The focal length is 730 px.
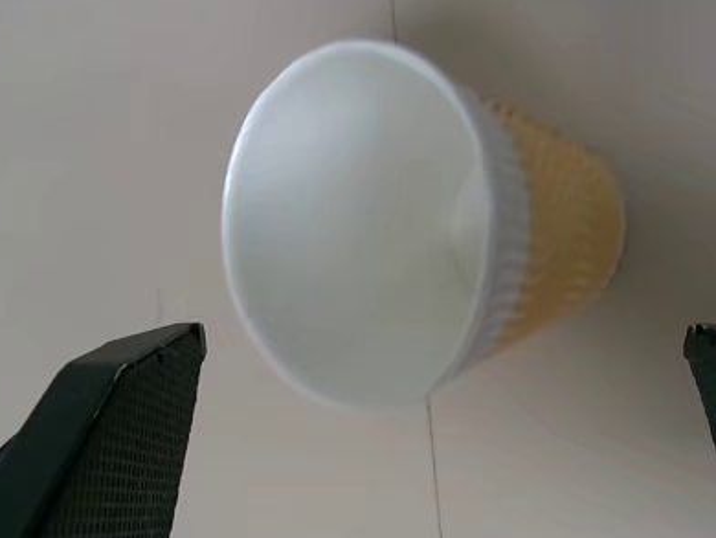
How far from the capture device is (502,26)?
0.224 metres

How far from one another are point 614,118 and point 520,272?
0.085 m

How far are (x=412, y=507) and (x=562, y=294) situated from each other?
0.117m

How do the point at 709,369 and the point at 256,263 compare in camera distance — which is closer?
the point at 709,369

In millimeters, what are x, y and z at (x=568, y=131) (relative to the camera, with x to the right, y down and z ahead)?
(62, -40, 213)

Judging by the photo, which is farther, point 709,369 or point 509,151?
point 509,151

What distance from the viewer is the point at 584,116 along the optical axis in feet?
0.685

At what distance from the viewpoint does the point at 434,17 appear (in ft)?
0.790

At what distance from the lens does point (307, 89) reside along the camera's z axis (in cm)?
15.7

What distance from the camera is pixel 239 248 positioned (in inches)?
6.67

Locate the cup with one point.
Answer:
[402, 224]

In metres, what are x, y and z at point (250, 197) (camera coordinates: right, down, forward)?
(-0.025, -0.017, 0.170)

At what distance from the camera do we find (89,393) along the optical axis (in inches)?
2.79

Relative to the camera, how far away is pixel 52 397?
0.234 ft

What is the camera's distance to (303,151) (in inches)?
6.71

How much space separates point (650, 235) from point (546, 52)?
6.2cm

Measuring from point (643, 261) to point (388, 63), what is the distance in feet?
0.317
